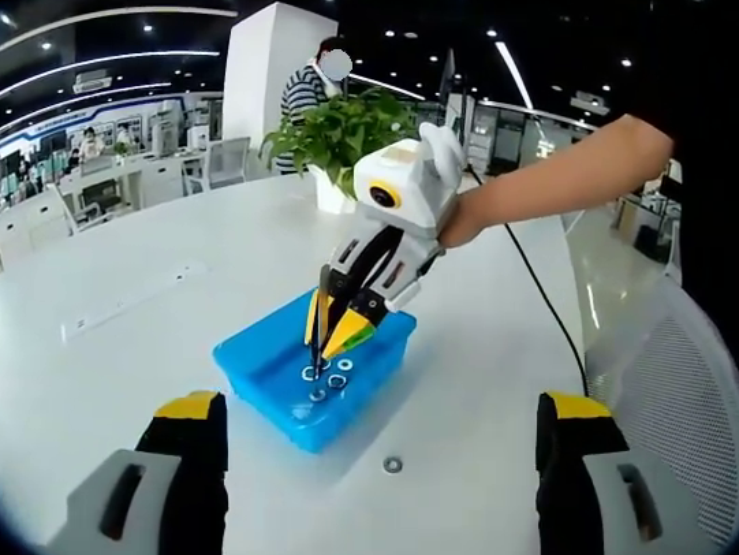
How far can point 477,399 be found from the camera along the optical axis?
10.17 inches

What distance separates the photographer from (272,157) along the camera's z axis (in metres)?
0.599

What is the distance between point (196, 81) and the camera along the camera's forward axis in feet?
12.108

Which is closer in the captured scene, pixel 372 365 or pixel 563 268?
pixel 372 365

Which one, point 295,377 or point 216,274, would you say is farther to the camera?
point 216,274

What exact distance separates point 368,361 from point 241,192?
0.874 metres

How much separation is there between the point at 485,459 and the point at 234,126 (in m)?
3.889

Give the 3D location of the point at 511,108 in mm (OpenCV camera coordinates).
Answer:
(2878, -3429, 4627)

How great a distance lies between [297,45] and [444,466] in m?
3.762

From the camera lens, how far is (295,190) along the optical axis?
0.975m

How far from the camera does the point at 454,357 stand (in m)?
0.313

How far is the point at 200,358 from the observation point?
0.895 ft

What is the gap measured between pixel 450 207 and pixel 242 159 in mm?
2651

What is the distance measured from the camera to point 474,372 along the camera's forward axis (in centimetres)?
29.2

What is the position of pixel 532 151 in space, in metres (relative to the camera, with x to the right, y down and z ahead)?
(3.324, -2.578, 4.828)

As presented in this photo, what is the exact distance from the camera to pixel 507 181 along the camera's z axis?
0.254 meters

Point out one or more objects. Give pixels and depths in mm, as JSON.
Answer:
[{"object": "container", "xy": [264, 401], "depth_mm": 186}]

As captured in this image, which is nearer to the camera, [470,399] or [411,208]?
[411,208]
